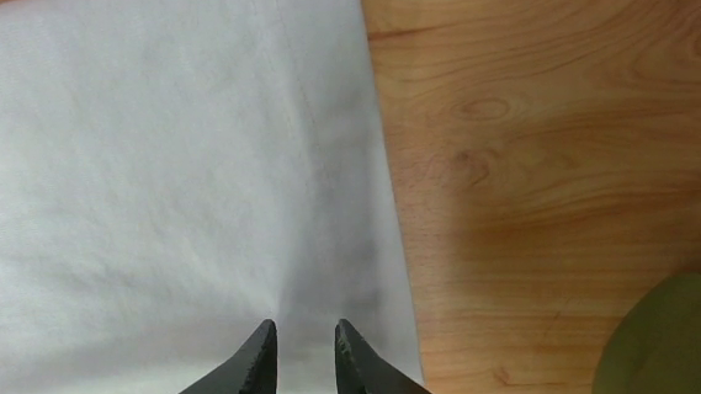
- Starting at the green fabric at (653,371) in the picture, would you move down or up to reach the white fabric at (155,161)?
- up
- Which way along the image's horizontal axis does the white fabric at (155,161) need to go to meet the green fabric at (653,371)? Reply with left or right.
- right
